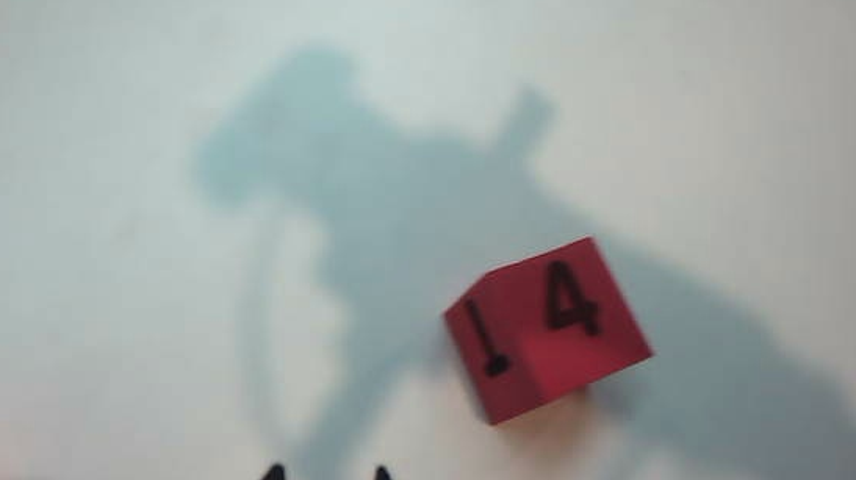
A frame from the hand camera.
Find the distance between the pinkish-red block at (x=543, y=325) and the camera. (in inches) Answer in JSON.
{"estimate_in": 10.2}
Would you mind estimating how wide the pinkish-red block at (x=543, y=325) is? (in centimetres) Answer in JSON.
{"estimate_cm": 6.8}
